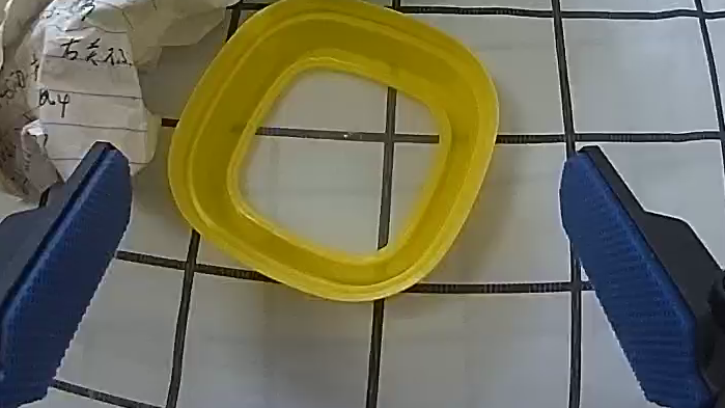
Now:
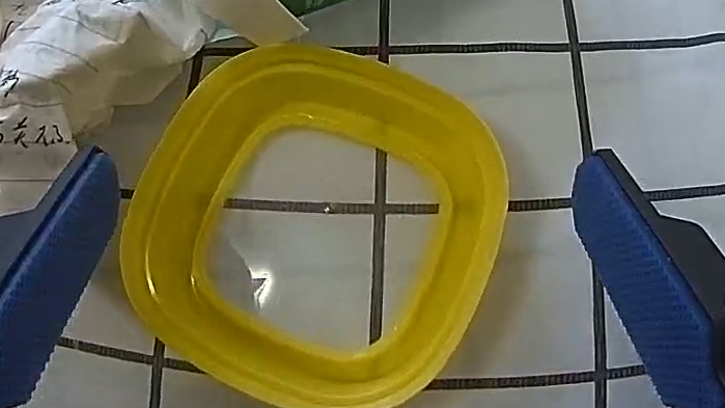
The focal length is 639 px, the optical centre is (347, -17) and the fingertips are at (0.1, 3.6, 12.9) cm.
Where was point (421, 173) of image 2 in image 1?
[426, 109]
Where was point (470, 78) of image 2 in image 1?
[469, 35]
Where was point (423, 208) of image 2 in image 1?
[426, 138]
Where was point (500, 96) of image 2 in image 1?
[494, 50]
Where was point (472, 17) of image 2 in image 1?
out of view
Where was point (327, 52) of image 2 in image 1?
[352, 3]
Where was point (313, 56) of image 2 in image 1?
[339, 6]
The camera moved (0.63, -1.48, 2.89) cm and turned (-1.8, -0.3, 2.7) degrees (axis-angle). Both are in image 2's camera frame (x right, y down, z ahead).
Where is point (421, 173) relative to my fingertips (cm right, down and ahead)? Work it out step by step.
In image 1: (426, 109)
Lens distortion: small
Without the rotation = (426, 109) rotated by (1.8, 0.3, -2.7) degrees = (434, 84)
Disparity in y = 84 - 173 = -89 px
Pixels from centre = 84 - (-17) = 101 px
Depth = (focal length × move down - pixels from centre × move ahead) / disparity = (639 × (-1.48) - 101 × 2.89) / (-89) = (-945.72 - 291.89) / (-89) = -1237.61 / (-89) = 13.9 cm
Right of the camera ≈ 1.7 cm
Down from the camera ≈ 4.3 cm
From the fingertips = (right, down, depth) - fingertips = (1.7, 4.3, 13.9) - (0.1, 3.6, 12.9) = (1.6, 0.7, 1.0) cm
Is that point where the fingertips would close? maybe
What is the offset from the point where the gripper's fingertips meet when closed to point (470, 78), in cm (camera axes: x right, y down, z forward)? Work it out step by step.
In image 1: (469, 35)
Lens distortion: small
Without the rotation = (469, 35) rotated by (1.8, 0.3, -2.7) degrees = (474, 9)
Disparity in y = 9 - 78 = -69 px
Pixels from centre = 9 - (-17) = 26 px
Depth = (focal length × move down - pixels from centre × move ahead) / disparity = (639 × (-1.48) - 26 × 2.89) / (-69) = (-945.72 - 75.14) / (-69) = -1020.86 / (-69) = 14.8 cm
Right of the camera = (x - centre x) × depth / focal length = (470 - 347) × 14.8 / 639 = 2.8 cm
Down from the camera = (y - centre y) × depth / focal length = (78 - (-17)) × 14.8 / 639 = 2.2 cm
From the fingertips = (right, down, depth) - fingertips = (2.8, 2.2, 14.8) - (0.1, 3.6, 12.9) = (2.7, -1.4, 1.9) cm
Is that point where the fingertips would close? no
